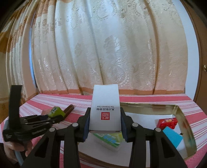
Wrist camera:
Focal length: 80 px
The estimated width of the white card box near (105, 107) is 3.9 cm.
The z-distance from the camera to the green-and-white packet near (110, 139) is 15.3 cm.
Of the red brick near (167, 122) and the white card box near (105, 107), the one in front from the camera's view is the white card box.
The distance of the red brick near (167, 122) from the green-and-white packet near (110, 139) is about 16.0 cm.
